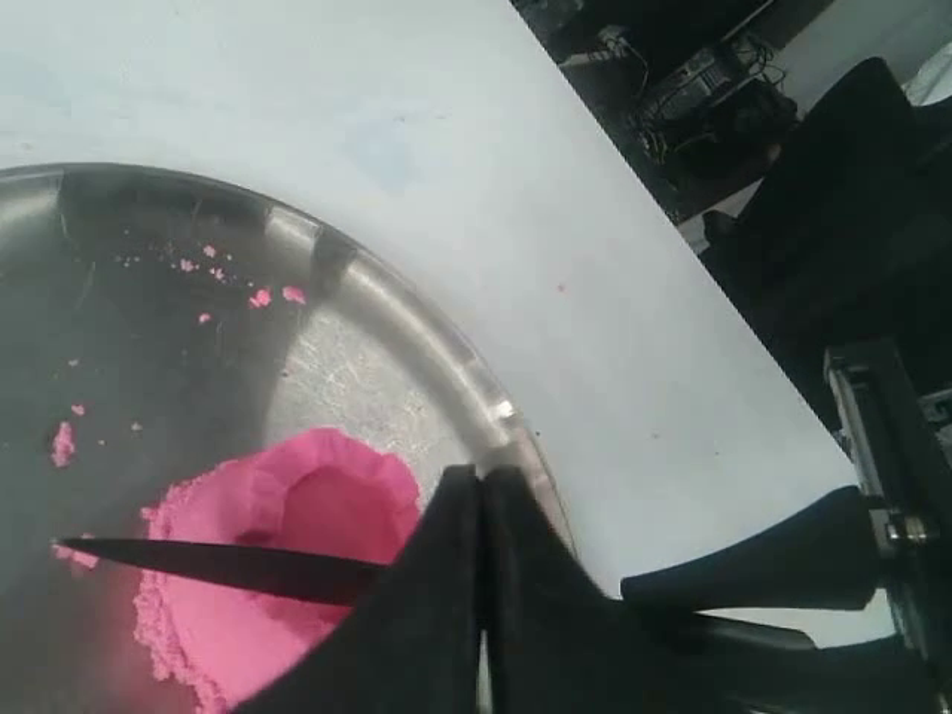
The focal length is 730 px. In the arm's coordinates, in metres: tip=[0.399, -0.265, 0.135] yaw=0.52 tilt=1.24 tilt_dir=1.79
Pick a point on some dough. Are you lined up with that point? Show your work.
Dough: pixel (246, 625)
Where the gripper would land if it went straight down: (203, 680)
Offset right in the image: about 0.002 m
Offset up in the image: about 0.010 m
Image right, in the arm's axes = (cos(yaw), sin(yaw)) = (cos(0.52), sin(0.52)) = (0.868, 0.497)
Image up, in the arm's axes = (-sin(yaw), cos(yaw)) = (-0.497, 0.868)
Move = offset right * image right + offset up * image up = 0.002 * (0.868, 0.497) + 0.010 * (-0.497, 0.868) = (-0.003, 0.010) m
Goal = tip + move = (0.399, -0.265) + (-0.003, 0.010) = (0.396, -0.255) m
Distance to move = sqrt((-0.003)^2 + 0.010^2) = 0.010 m
Lined up (within 0.02 m)? 0.010 < 0.02, so yes
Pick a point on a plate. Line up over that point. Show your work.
Plate: pixel (386, 305)
Where the gripper would land if it went straight down: (203, 680)
Offset right in the image: about 0.034 m
Offset up in the image: about 0.145 m
Image right, in the arm's axes = (cos(yaw), sin(yaw)) = (cos(0.52), sin(0.52)) = (0.868, 0.497)
Image up, in the arm's axes = (-sin(yaw), cos(yaw)) = (-0.497, 0.868)
Move = offset right * image right + offset up * image up = 0.034 * (0.868, 0.497) + 0.145 * (-0.497, 0.868) = (-0.043, 0.143) m
Goal = tip + move = (0.399, -0.265) + (-0.043, 0.143) = (0.356, -0.122) m
Distance to move = sqrt((-0.043)^2 + 0.143^2) = 0.149 m
Already lined up (within 0.02 m)? 0.149 >= 0.02, so no
